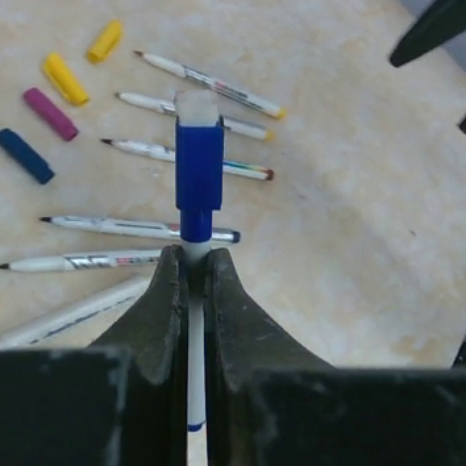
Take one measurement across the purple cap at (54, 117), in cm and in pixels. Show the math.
True size ~ 4.2 cm
Edge pixels: (27, 91), (73, 136)
Size in pixels = sqrt((73 - 27)**2 + (136 - 91)**2) = 64 px
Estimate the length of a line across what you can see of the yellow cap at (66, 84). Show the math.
True size ~ 4.0 cm
Edge pixels: (47, 58), (82, 104)
Size in pixels = sqrt((82 - 47)**2 + (104 - 58)**2) = 58 px
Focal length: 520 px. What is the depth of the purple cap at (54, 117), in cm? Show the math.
Distance from the camera = focal length * true size / size in pixels = 520 * 4.2 / 64 = 34.1 cm
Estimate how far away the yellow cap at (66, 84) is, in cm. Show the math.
Distance from the camera = focal length * true size / size in pixels = 520 * 4.0 / 58 = 35.9 cm
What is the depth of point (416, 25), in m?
0.198
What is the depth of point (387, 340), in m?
0.390
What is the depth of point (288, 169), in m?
0.422
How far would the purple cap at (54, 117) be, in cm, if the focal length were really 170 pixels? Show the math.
Distance from the camera = focal length * true size / size in pixels = 170 * 4.2 / 64 = 11.2 cm
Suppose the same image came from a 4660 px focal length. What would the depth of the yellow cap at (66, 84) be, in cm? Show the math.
Distance from the camera = focal length * true size / size in pixels = 4660 * 4.0 / 58 = 321.4 cm
